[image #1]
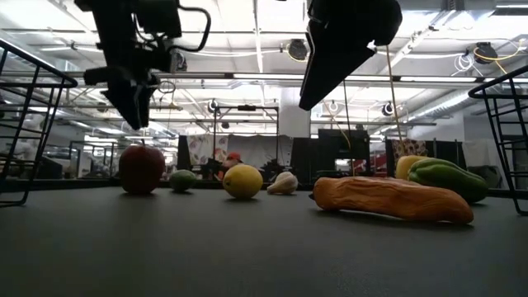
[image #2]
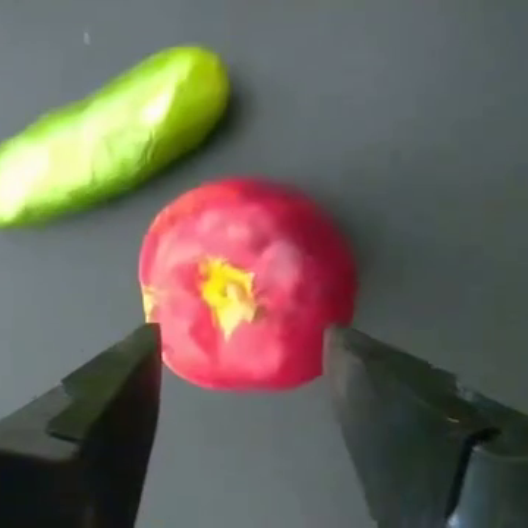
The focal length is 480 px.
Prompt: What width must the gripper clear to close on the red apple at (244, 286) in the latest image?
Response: Roughly 2.8 inches.

